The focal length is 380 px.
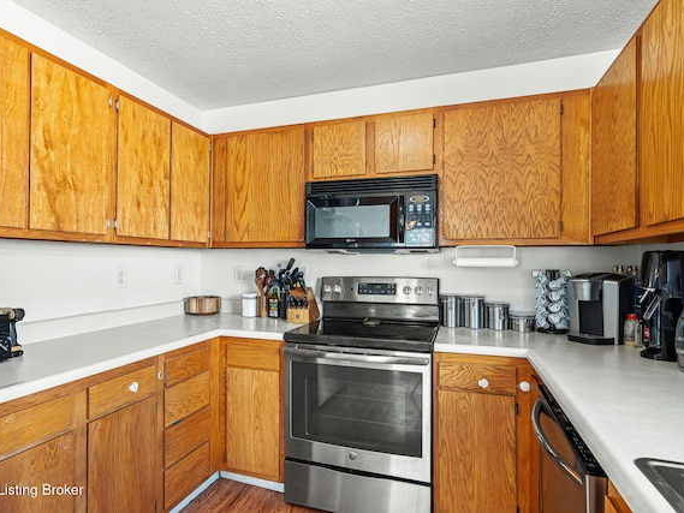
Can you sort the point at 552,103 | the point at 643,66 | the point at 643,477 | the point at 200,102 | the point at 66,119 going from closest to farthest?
the point at 643,477 → the point at 643,66 → the point at 66,119 → the point at 552,103 → the point at 200,102

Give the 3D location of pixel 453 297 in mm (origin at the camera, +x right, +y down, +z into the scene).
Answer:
(650, 238, 2247)

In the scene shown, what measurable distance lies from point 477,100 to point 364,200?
2.89 ft

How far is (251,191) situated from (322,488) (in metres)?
1.76

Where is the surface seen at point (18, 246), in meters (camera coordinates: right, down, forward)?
(-1.47, -0.04, 1.70)

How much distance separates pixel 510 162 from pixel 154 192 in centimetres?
193

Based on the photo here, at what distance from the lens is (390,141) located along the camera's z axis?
2.21m

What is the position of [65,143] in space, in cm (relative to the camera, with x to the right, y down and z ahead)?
(-118, -48, 160)

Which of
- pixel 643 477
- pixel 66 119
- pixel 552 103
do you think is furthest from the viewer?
pixel 552 103

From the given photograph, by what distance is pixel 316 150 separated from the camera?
2339mm

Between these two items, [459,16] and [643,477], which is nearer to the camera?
[643,477]

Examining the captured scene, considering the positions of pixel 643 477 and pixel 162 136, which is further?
pixel 162 136

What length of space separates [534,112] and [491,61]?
0.40 metres

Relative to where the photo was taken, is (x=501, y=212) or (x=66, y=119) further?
(x=501, y=212)

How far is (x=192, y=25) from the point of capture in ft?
5.74

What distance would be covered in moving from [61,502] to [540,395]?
1766mm

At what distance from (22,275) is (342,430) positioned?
1.67 metres

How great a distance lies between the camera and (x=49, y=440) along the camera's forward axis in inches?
50.0

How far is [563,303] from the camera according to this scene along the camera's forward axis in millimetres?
2027

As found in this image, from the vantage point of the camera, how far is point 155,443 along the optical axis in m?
1.72

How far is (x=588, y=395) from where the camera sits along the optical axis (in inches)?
44.0

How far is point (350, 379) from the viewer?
6.25 ft

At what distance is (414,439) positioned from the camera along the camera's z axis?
1.81m
